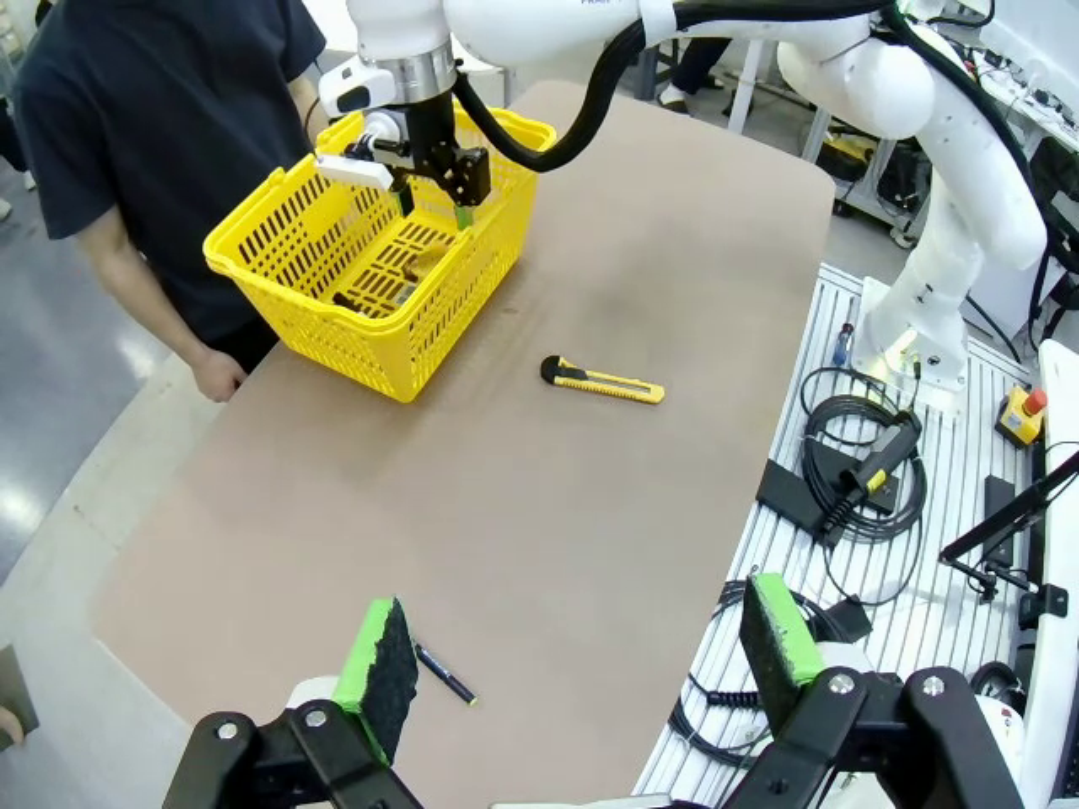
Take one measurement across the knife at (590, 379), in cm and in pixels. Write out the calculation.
Actual span: about 14.5 cm
Edges: (540, 367), (662, 397)
Span in the image = sqrt((662 - 540)^2 + (397 - 367)^2) = 126 px
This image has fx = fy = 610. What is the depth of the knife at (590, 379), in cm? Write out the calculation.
Distance = focal length * actual span / span in the image = 610 * 14.5 / 126 = 70.2 cm
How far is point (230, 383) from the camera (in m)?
0.864
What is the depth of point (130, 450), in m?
1.593
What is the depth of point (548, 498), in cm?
63.0
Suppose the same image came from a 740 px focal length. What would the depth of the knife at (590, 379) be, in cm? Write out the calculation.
Distance = focal length * actual span / span in the image = 740 * 14.5 / 126 = 85.2 cm
